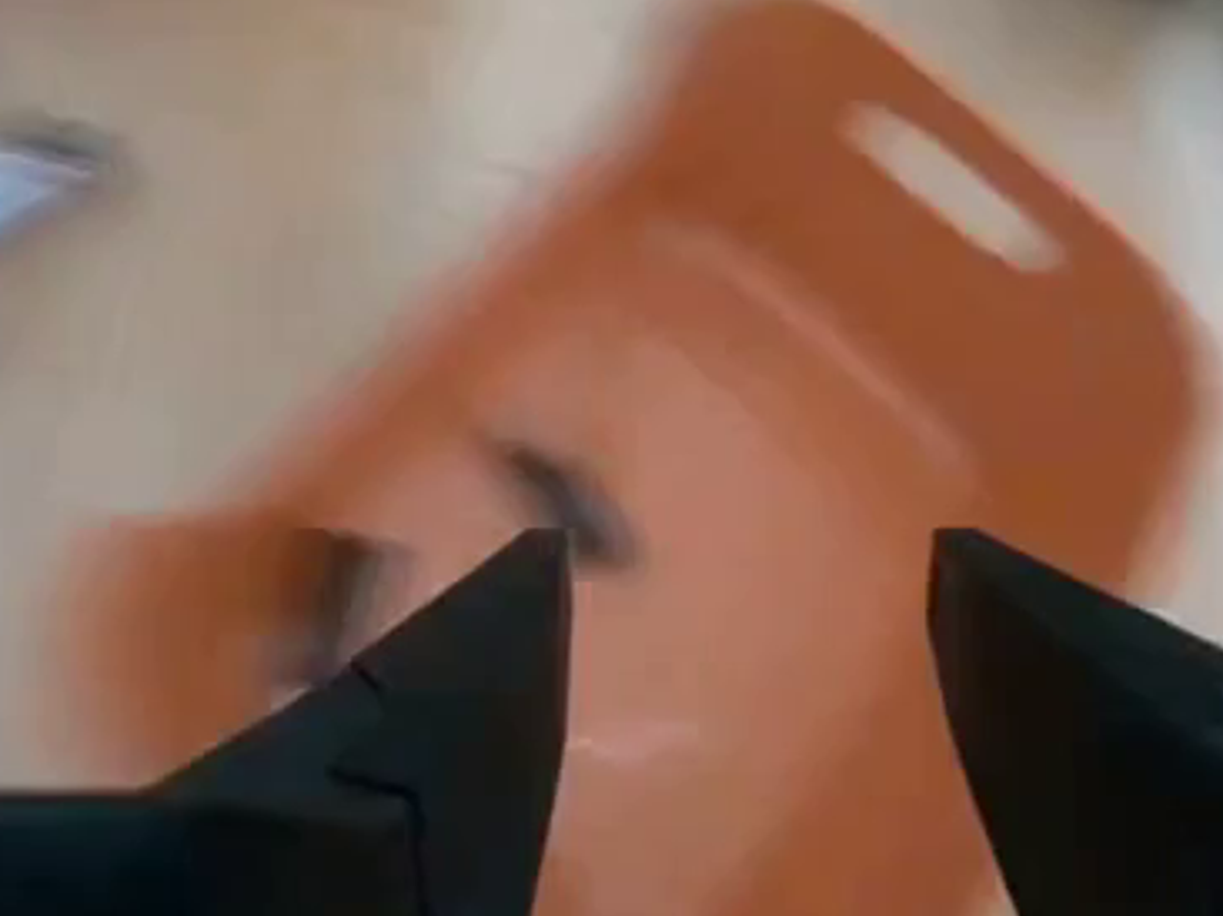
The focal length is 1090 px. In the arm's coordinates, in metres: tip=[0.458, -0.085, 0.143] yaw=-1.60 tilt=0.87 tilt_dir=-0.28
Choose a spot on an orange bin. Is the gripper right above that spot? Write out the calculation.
Orange bin: pixel (820, 386)
Going straight down, the gripper lands at: (510, 766)
Error right in the picture ≈ 0.073 m
Error up in the picture ≈ 0.096 m
Picture right, in the arm's axes = (cos(yaw), sin(yaw)) = (cos(-1.60), sin(-1.60)) = (-0.029, -1.000)
Picture up, in the arm's axes = (-sin(yaw), cos(yaw)) = (1.000, -0.029)
Move = error right × picture right + error up × picture up = 0.073 × (-0.029, -1.000) + 0.096 × (1.000, -0.029) = (0.094, -0.076) m
Goal = tip + move = (0.458, -0.085) + (0.094, -0.076) = (0.552, -0.161) m
Distance to move = √(0.094² + (-0.076)²) = 0.121 m
Lined up (within 0.02 m)? 0.121 ≥ 0.02, so no
